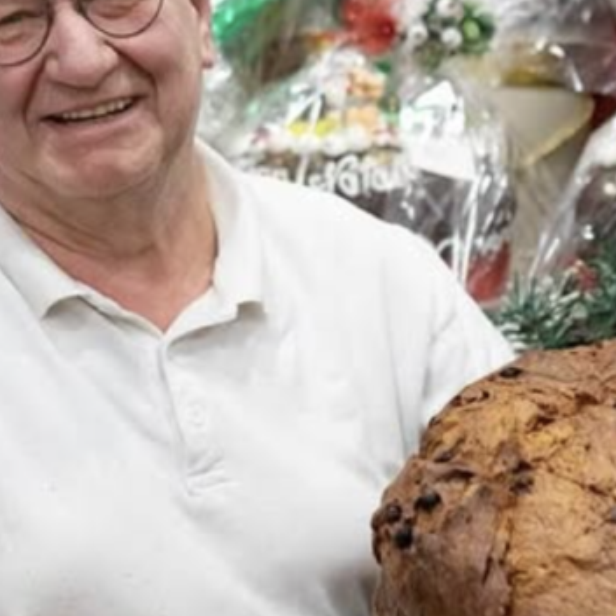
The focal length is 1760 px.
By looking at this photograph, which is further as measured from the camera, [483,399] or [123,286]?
[123,286]

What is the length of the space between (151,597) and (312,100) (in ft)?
3.00

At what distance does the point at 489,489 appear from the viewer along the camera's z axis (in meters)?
1.10

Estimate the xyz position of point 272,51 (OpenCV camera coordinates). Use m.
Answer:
(-0.05, -0.34, 2.34)

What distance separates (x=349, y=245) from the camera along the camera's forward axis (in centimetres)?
157

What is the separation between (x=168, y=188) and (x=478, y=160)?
2.26ft

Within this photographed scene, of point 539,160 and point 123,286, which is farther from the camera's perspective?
point 539,160

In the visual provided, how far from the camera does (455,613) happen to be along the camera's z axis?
106 cm

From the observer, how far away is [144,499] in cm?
136

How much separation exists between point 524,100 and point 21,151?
101 cm

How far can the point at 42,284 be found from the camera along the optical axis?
54.7 inches

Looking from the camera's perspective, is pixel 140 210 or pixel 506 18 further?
pixel 506 18

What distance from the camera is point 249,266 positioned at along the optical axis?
4.86 feet

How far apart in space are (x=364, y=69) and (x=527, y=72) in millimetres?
239

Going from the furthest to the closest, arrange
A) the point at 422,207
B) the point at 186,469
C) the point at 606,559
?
the point at 422,207
the point at 186,469
the point at 606,559

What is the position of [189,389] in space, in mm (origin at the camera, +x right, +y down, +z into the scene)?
(-94, 65, 1403)

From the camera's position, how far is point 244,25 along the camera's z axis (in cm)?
227

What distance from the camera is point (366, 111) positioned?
2091 mm

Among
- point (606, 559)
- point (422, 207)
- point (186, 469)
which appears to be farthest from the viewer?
point (422, 207)

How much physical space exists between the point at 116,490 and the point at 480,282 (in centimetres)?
81

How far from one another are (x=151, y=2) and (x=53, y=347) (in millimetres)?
284

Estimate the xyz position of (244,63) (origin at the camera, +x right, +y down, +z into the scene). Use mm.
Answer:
(-82, -313, 2272)

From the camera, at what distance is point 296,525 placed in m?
1.40
